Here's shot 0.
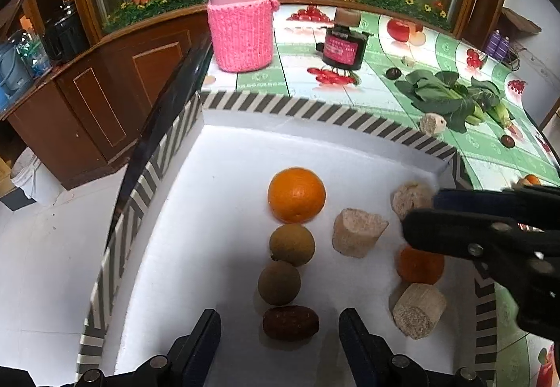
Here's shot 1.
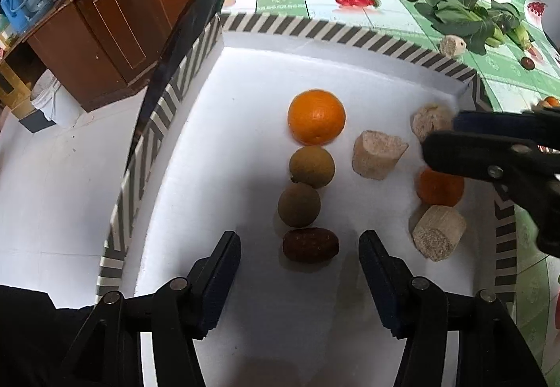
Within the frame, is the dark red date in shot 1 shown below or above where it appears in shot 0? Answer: above
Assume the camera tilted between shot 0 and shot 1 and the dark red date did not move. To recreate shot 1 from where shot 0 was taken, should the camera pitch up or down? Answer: down
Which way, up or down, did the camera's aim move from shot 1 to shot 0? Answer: up
